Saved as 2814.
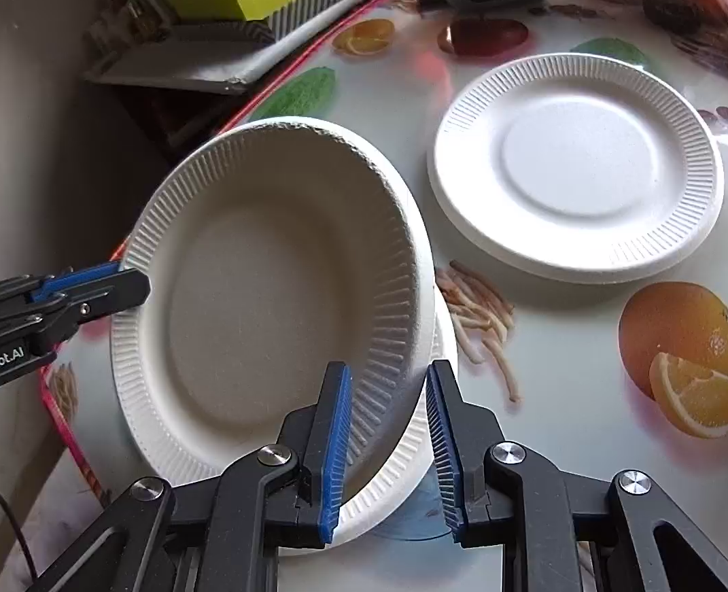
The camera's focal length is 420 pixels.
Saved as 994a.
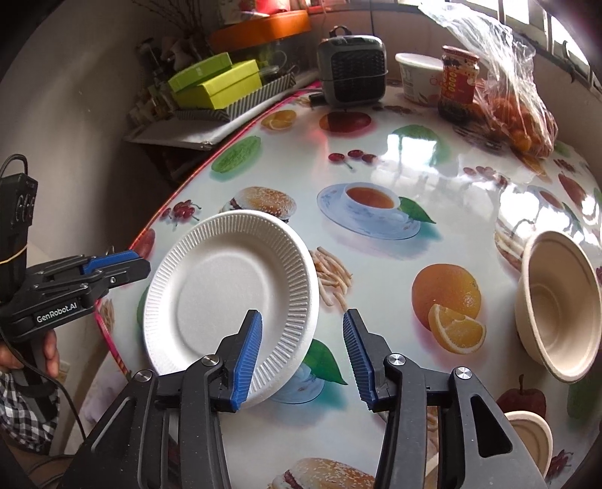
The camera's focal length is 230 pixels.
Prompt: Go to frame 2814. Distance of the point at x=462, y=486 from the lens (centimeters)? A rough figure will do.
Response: The photo places the point at x=462, y=486 at a depth of 7 cm.

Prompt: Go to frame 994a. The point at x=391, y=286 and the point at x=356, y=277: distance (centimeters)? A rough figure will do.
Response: The 3D distance between the point at x=391, y=286 and the point at x=356, y=277 comes to 3 cm.

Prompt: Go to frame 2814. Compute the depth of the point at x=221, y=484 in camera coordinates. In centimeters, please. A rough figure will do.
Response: The point at x=221, y=484 appears at a camera distance of 7 cm.

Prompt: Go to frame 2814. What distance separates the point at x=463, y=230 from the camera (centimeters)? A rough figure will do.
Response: The scene depth at the point at x=463, y=230 is 20 cm.

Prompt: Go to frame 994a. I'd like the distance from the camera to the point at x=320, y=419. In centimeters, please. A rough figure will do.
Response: The z-distance from the camera to the point at x=320, y=419 is 14 cm.

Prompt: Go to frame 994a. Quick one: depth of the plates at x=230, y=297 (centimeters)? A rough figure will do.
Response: Looking through the camera, the plates at x=230, y=297 are about 19 cm away.

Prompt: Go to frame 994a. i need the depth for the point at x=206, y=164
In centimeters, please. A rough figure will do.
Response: In camera coordinates, the point at x=206, y=164 has a depth of 34 cm.

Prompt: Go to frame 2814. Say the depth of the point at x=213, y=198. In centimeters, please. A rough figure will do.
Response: The range from the camera to the point at x=213, y=198 is 19 cm.

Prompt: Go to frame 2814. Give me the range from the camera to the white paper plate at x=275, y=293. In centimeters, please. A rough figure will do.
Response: The white paper plate at x=275, y=293 lies at roughly 17 cm from the camera.

